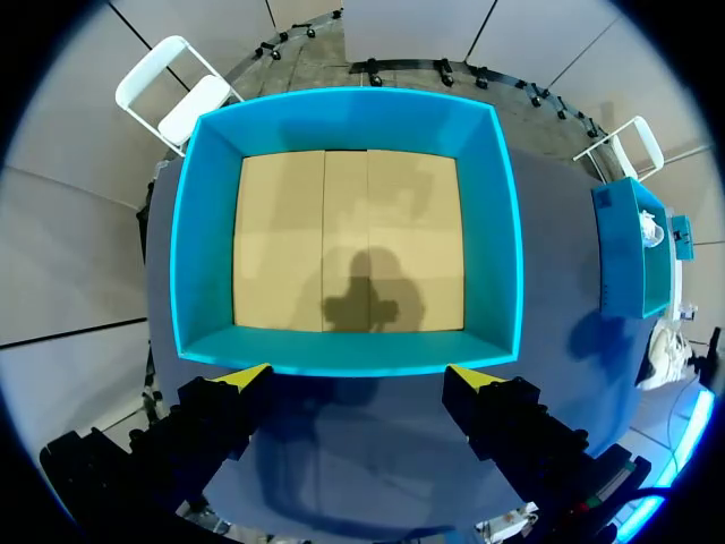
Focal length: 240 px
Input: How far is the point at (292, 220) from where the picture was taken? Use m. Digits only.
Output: 0.339
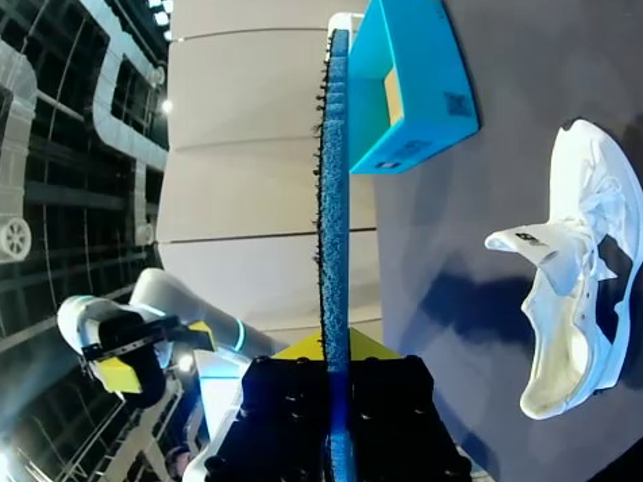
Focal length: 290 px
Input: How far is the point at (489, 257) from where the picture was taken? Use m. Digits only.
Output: 0.400
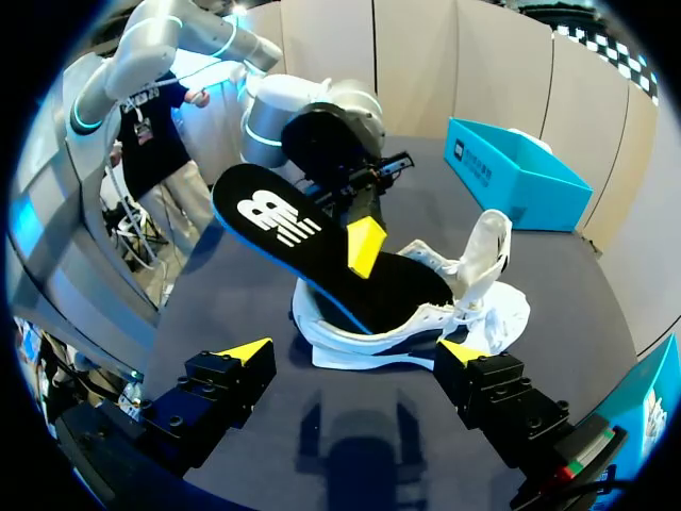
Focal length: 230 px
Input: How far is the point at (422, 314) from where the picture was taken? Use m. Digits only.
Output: 0.170
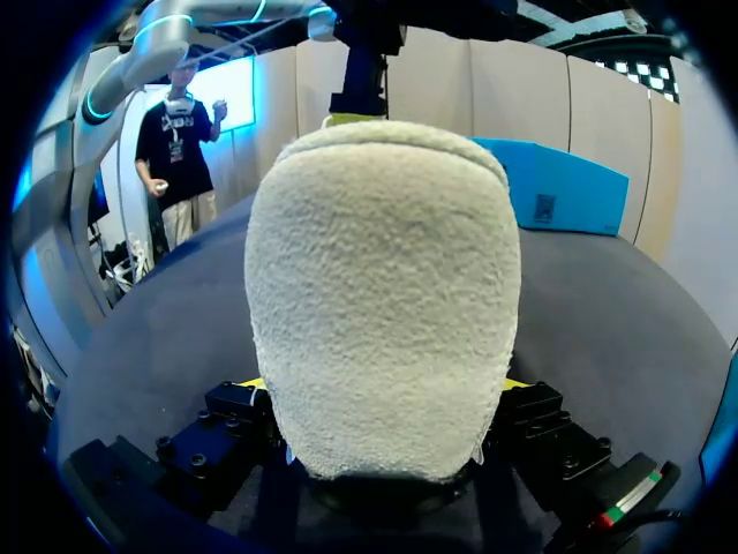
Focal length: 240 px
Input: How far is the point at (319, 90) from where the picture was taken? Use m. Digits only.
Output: 1.296
